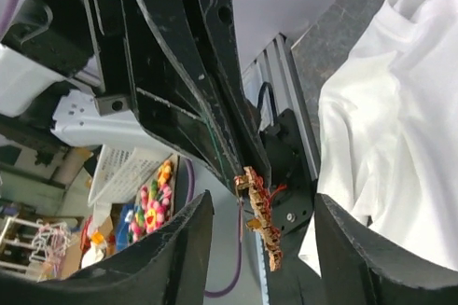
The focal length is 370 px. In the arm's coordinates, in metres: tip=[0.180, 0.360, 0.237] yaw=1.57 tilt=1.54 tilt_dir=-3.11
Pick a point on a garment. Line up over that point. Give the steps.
Garment: pixel (445, 121)
Going straight down, the gripper lands at: (264, 202)
Gap right in the picture ~ 0.022 m
Gap up in the picture ~ 0.160 m
Picture right, in the arm's axes = (cos(yaw), sin(yaw)) = (cos(1.57), sin(1.57)) = (0.001, 1.000)
Picture up, in the arm's axes = (-sin(yaw), cos(yaw)) = (-1.000, 0.001)
Move = gap right * picture right + gap up * picture up = 0.022 * (0.001, 1.000) + 0.160 * (-1.000, 0.001) = (-0.160, 0.022) m
New position = tip + move = (0.180, 0.360) + (-0.160, 0.022) = (0.020, 0.382) m
Length of the move = sqrt((-0.160)**2 + 0.022**2) = 0.162 m
Lined up already (within 0.02 m)? 0.162 >= 0.02, so no
